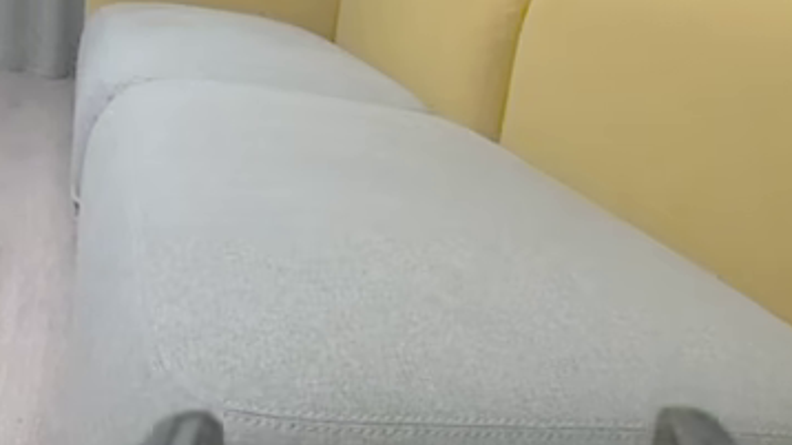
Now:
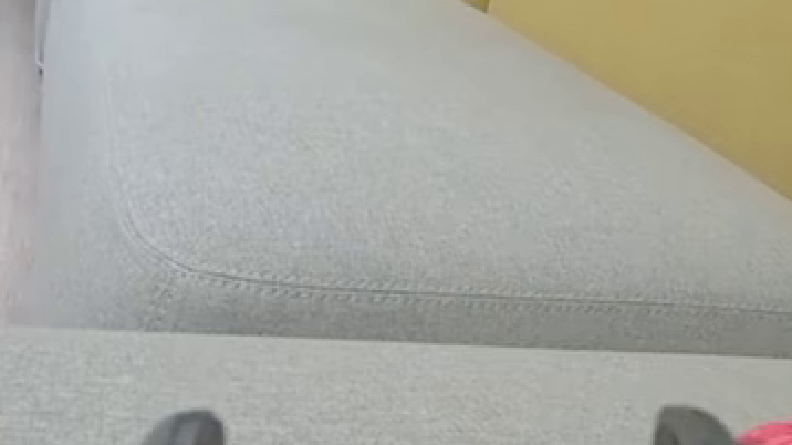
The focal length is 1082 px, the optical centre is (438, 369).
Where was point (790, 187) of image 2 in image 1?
[789, 308]
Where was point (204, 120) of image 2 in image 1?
[229, 263]
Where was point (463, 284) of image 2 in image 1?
[470, 416]
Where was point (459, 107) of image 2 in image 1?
[467, 243]
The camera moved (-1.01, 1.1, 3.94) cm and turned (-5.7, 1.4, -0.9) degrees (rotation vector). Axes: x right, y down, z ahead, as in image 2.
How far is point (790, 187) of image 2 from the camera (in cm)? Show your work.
Match in image 1: (789, 308)
Lens distortion: small
Without the rotation = (789, 308) rotated by (5.7, -1.4, 0.9) degrees = (765, 205)
Parallax in x = 765 - 790 = -25 px
Pixels from centre = 765 - 438 = 327 px
Depth = (focal length * move right - pixels from centre * move ahead) / parallax = (1082 * (-1.01) - 327 * 3.94) / (-25) = (-1092.82 - 1288.38) / (-25) = -2381.2 / (-25) = 95.2 cm
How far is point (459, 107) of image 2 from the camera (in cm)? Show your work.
Match in image 1: (467, 243)
Lens distortion: small
Without the rotation = (467, 243) rotated by (5.7, -1.4, 0.9) degrees = (444, 133)
Parallax in y = 133 - 107 = 26 px
Pixels from centre = 133 - 369 = -236 px
Depth = (focal length * move down - pixels from centre * move ahead) / parallax = (1082 * 1.1 - (-236) * 3.94) / 26 = (1190.2 - (-929.84)) / 26 = 2120.04 / 26 = 81.5 cm
